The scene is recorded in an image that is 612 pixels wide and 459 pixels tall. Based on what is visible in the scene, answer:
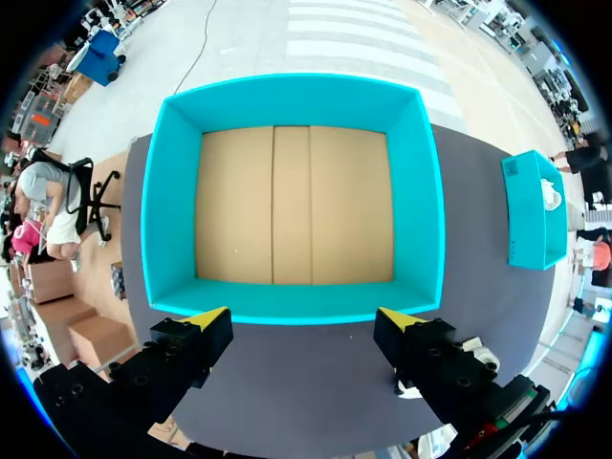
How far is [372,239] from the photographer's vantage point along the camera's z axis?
0.33 meters

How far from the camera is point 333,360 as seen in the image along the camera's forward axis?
0.34m

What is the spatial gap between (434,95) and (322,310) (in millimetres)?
697

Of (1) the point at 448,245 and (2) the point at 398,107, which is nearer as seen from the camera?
(2) the point at 398,107

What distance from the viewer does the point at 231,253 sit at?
33.0cm

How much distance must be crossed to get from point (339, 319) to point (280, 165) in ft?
0.85

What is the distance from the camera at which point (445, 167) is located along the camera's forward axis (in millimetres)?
340

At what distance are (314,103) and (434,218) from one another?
0.23 m

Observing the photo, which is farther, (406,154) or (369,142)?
(369,142)

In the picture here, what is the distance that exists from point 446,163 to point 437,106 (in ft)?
0.90

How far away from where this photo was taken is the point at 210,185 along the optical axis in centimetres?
33.0

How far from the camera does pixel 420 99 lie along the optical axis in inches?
7.81

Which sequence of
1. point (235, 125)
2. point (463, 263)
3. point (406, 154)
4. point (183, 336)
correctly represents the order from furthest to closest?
point (463, 263)
point (235, 125)
point (406, 154)
point (183, 336)

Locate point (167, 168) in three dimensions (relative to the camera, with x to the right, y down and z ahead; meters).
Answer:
(-0.201, -0.096, 0.238)

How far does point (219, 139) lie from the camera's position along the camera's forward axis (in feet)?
1.07

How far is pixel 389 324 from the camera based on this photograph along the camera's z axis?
0.09 m

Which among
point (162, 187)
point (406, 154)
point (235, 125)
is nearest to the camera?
point (162, 187)

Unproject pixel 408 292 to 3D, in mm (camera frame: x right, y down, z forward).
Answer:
(153, 85, 260)

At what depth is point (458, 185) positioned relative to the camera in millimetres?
340

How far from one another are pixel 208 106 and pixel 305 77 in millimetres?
155

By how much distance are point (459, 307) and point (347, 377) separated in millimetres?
297

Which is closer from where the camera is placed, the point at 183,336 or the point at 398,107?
the point at 183,336

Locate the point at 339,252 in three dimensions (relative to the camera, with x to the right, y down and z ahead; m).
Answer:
(0.059, 0.031, 0.333)
